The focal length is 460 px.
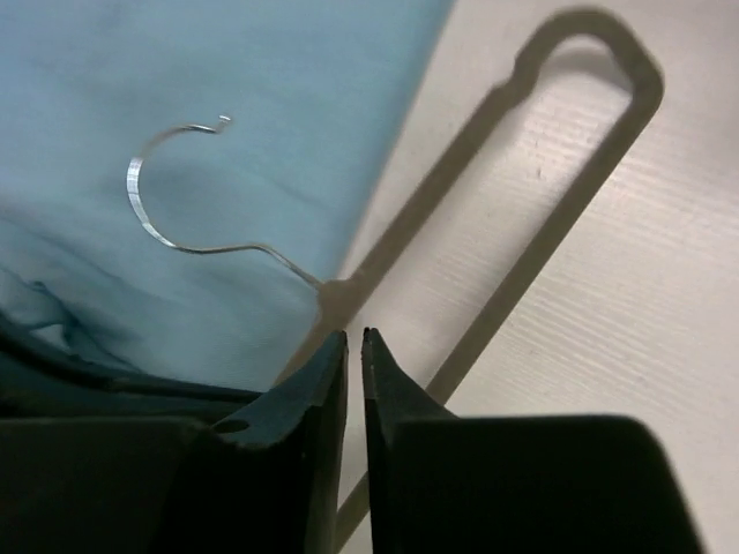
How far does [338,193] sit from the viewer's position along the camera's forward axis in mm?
247

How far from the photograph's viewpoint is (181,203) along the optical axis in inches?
10.66

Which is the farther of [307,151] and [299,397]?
[307,151]

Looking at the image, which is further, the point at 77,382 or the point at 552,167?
the point at 552,167

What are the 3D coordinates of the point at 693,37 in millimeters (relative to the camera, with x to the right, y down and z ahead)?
(146, -110, 205)

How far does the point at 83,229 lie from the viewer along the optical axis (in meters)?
0.28

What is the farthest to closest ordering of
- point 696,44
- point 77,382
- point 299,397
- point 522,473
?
point 696,44, point 77,382, point 299,397, point 522,473

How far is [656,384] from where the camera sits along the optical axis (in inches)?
8.38

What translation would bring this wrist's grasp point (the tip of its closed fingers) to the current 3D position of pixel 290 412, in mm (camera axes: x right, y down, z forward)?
(-9, 4, -68)

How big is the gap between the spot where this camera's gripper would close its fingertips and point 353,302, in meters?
0.10

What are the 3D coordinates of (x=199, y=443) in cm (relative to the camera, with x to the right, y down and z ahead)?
(-1.2, 1.2, 3.3)

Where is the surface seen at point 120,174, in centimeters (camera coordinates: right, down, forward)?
(-15.5, -6.5, 28.0)

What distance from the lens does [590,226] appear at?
21.8cm

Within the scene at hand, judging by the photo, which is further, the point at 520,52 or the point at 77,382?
the point at 520,52

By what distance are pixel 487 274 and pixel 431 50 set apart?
0.12 metres

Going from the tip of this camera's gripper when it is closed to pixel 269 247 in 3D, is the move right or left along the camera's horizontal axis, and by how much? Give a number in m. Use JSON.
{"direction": "left", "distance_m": 0.052}

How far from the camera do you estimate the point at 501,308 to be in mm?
229

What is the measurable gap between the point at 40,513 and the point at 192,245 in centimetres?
25.5

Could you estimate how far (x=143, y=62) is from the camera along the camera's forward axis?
0.899ft

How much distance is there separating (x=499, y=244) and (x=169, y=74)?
0.22 m

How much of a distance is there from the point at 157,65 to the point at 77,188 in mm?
93

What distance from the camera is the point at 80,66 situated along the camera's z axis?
0.28 m

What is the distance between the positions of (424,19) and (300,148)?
0.303 feet

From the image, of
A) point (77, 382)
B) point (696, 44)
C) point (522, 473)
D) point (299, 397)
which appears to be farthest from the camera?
point (696, 44)

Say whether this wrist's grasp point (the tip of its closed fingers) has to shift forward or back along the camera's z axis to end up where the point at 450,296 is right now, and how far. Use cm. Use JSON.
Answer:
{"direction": "forward", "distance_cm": 8.6}

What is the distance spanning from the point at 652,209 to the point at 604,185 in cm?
2.4

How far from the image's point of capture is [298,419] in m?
0.08
